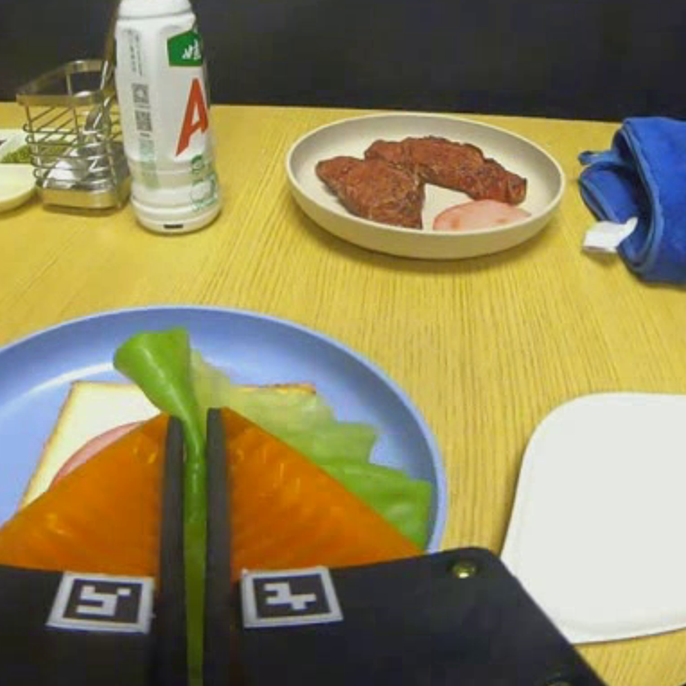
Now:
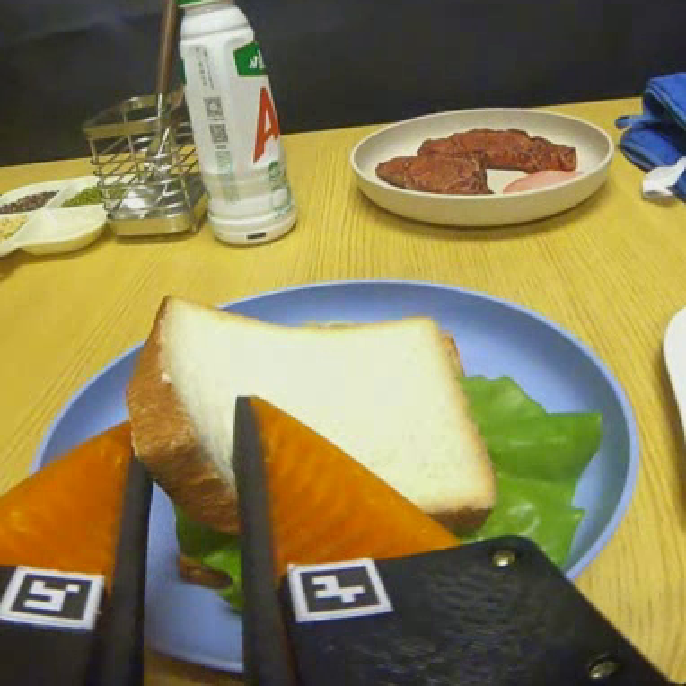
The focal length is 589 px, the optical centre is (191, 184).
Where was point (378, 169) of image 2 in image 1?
[316, 168]
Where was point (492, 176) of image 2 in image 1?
[431, 197]
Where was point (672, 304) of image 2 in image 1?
[567, 389]
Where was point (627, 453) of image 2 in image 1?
hidden
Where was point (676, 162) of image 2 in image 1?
[627, 219]
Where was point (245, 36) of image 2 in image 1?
[183, 24]
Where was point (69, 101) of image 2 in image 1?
[33, 44]
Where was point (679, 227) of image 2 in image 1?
[609, 294]
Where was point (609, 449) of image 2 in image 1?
hidden
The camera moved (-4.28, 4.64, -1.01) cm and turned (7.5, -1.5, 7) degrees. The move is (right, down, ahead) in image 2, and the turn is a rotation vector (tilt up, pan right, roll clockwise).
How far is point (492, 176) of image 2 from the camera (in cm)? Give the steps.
Match in image 1: (431, 197)
Lens distortion: too large to triangulate
Estimated depth ~ 41.3 cm
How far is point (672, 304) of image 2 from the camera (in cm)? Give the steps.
Match in image 1: (567, 389)
Lens distortion: too large to triangulate
Estimated depth ~ 21.9 cm
